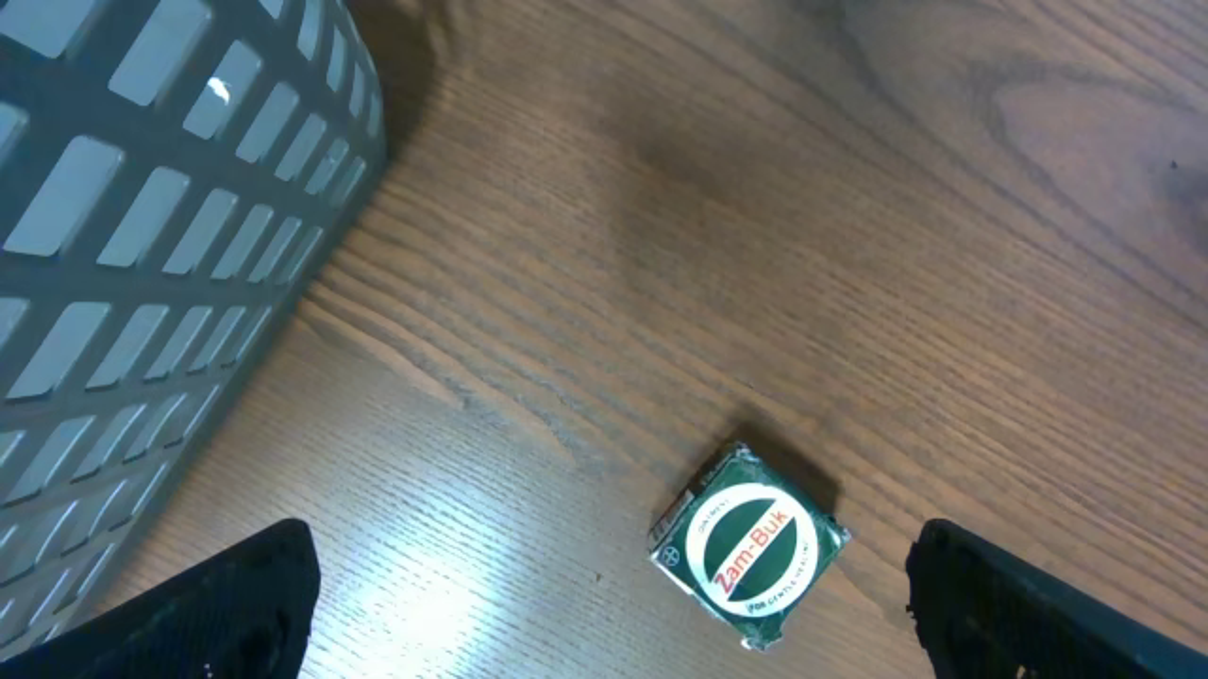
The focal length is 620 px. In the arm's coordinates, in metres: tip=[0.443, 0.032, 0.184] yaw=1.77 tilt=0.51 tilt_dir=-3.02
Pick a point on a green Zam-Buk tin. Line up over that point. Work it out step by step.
Green Zam-Buk tin: pixel (744, 538)
Spot straight below the gripper: (588, 433)
Gap right in the picture ≈ 0.067 m
Gap up in the picture ≈ -0.042 m
Picture right, in the arm's axes = (cos(yaw), sin(yaw)) = (cos(1.77), sin(1.77)) = (-0.198, 0.980)
Picture up, in the arm's axes = (-sin(yaw), cos(yaw)) = (-0.980, -0.198)
Move = gap right × picture right + gap up × picture up = 0.067 × (-0.198, 0.980) + (-0.042) × (-0.980, -0.198) = (0.028, 0.074) m
New position = tip + move = (0.443, 0.032) + (0.028, 0.074) = (0.471, 0.106) m
Length of the move = √(0.028² + 0.074²) = 0.079 m
Lined up before moving (within 0.02 m)? 0.079 ≥ 0.02, so no
